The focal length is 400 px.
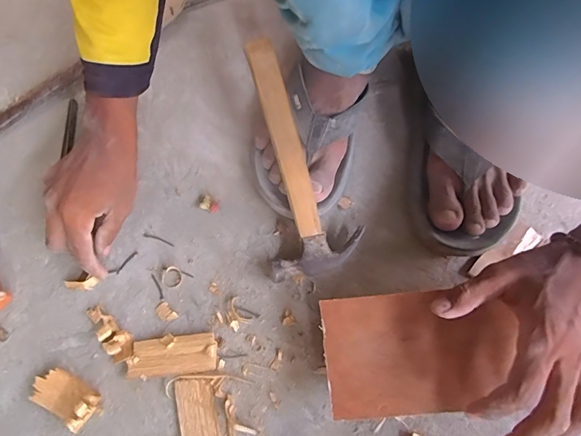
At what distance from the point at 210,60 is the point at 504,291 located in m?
0.426

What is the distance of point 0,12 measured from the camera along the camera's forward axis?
0.535m

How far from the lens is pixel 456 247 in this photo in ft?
1.356

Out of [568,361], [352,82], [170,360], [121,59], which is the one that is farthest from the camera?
[352,82]

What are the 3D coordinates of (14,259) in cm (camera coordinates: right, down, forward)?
(-30.0, 4.5, 41.3)

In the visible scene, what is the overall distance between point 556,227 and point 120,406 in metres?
0.483

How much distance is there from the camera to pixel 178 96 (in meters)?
0.491

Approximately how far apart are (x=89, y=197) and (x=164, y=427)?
224 millimetres

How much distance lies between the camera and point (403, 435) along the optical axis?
0.368 meters

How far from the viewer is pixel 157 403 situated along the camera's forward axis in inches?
14.61

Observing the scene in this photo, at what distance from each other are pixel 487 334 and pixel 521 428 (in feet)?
0.273

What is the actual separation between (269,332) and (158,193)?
0.655 feet

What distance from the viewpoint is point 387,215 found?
45.1cm

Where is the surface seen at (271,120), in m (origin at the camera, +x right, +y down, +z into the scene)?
(-0.021, -0.101, 0.411)

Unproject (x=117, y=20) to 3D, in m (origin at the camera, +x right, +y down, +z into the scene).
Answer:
(-0.144, -0.164, 0.322)

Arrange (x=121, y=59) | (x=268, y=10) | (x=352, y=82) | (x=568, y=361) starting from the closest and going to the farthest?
(x=568, y=361) < (x=121, y=59) < (x=352, y=82) < (x=268, y=10)

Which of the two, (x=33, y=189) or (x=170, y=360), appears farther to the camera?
(x=33, y=189)

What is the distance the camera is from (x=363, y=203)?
45.0 centimetres

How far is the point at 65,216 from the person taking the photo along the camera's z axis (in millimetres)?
346

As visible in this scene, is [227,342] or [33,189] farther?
[33,189]

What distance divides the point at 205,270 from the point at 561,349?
30.9 cm

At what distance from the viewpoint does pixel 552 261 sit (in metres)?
0.313
